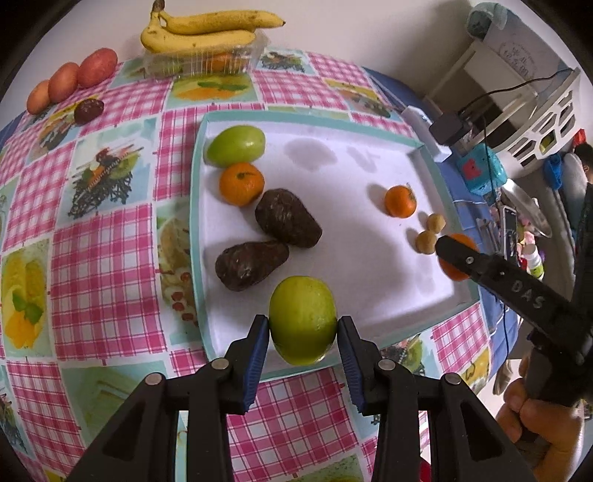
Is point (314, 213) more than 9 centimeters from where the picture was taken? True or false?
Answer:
true
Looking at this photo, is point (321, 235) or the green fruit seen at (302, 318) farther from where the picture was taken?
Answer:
Farther: point (321, 235)
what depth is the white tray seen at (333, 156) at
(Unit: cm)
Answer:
The camera is 23 centimeters from the white tray seen at (333, 156).
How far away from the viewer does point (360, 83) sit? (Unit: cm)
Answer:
It's about 33 centimeters away.
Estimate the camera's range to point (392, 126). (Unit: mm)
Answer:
Its depth is about 287 millimeters.
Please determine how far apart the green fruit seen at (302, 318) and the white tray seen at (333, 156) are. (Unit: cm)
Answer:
My estimate is 19 centimeters.
